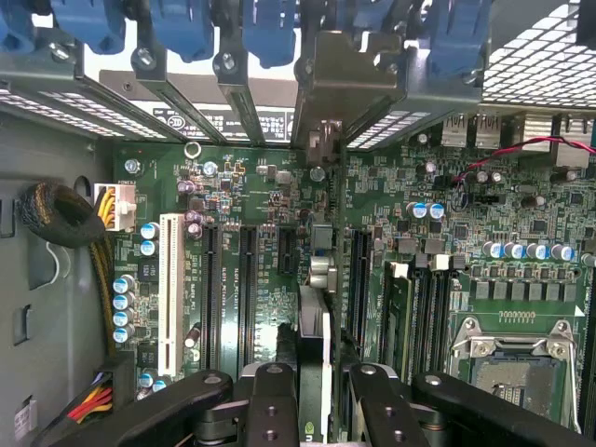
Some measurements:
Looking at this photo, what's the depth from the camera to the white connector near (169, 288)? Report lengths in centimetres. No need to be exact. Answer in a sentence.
From where the picture was taken, the white connector near (169, 288) is about 19 cm away.
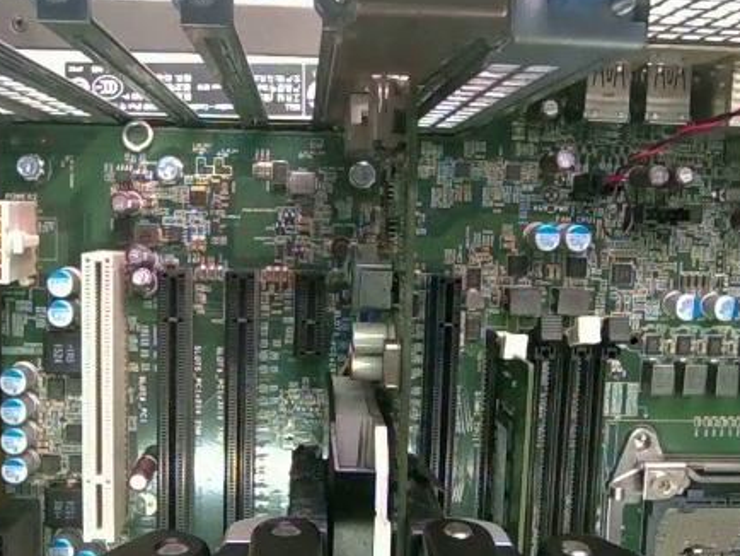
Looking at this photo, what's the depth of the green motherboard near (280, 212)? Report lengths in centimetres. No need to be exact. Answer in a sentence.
From where the picture was taken, the green motherboard near (280, 212) is about 20 cm away.
